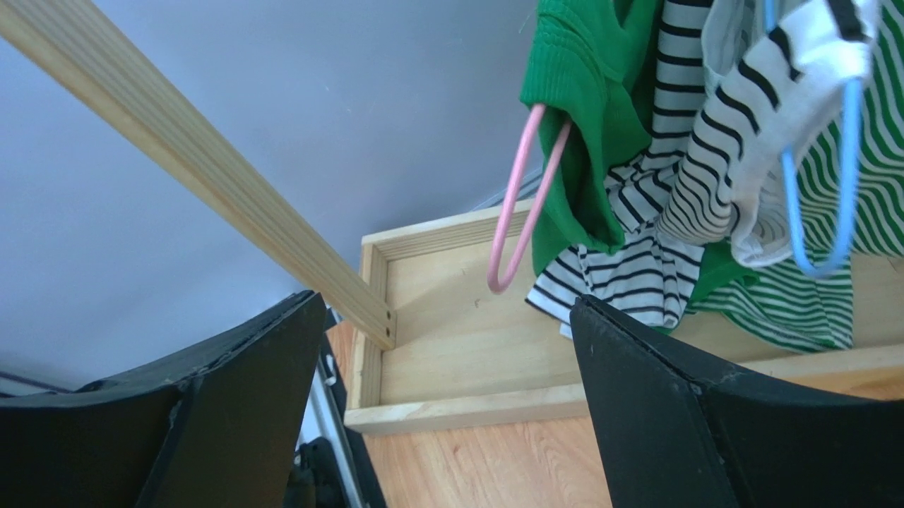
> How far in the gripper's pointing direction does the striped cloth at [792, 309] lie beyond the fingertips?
The along-axis distance from the fingertips to the striped cloth at [792, 309] works out to 5.6 inches.
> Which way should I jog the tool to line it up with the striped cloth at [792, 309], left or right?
Relative to my fingers, the striped cloth at [792, 309] is on my right.
